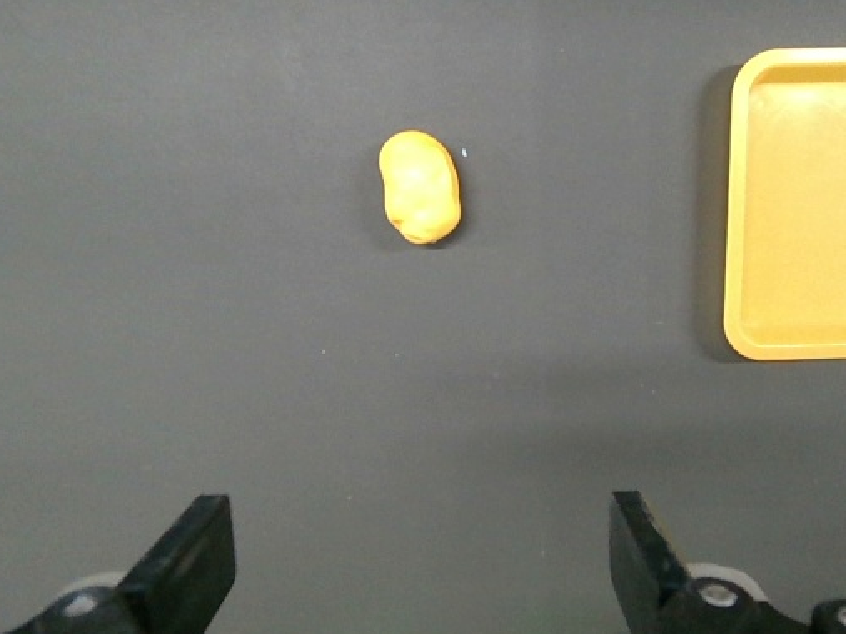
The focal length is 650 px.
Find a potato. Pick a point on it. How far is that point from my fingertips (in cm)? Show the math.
Where the fingertips would meet: pixel (423, 535), depth ≈ 16.4 cm
Potato: pixel (419, 176), depth ≈ 52.2 cm
Forward = object depth − fingertip depth = 52.2 − 16.4 = 35.8 cm
Right of the fingertips ≈ -2.5 cm
Down from the fingertips ≈ -15.5 cm
Total distance = √(forward² + right² + down²) = √(35.8² + (-2.5)² + (-15.5)²) = 39.1 cm
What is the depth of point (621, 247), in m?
0.577
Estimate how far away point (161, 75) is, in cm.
55.6
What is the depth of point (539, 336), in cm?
59.1
